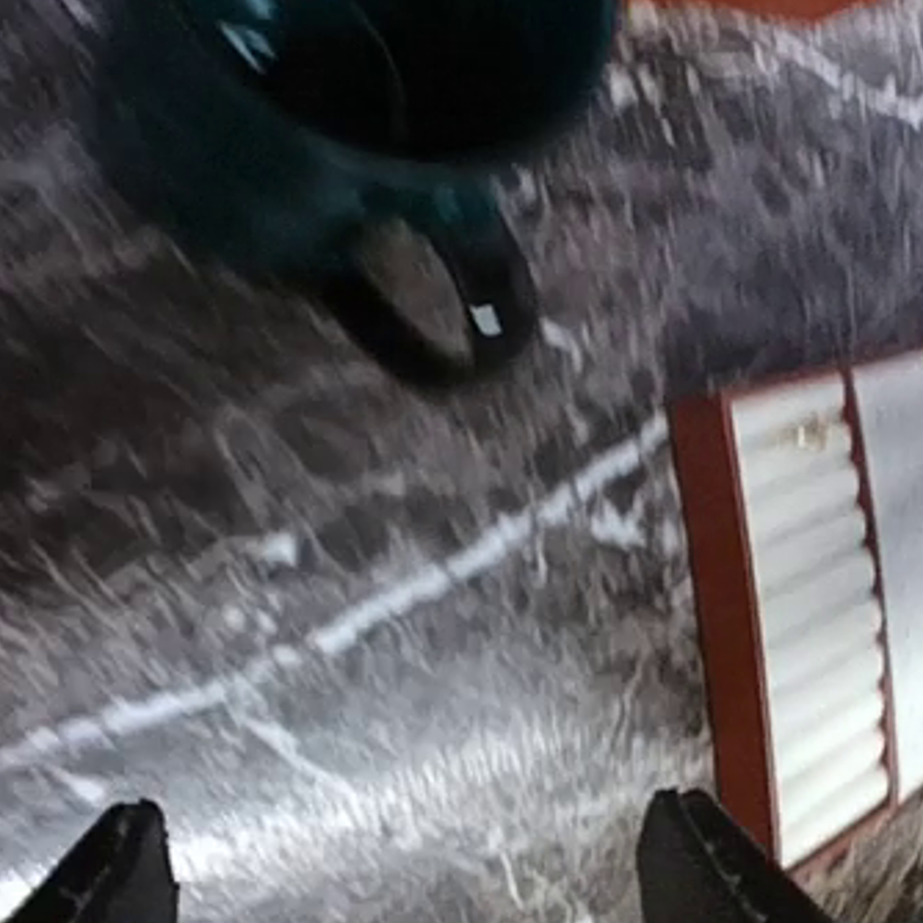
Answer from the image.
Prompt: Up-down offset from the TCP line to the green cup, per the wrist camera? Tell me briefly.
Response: Target offset 72 mm up.

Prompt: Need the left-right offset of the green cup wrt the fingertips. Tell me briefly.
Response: I'd say 9 mm to the left.

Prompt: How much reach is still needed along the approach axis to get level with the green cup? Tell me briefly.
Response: Estimated 174 mm.

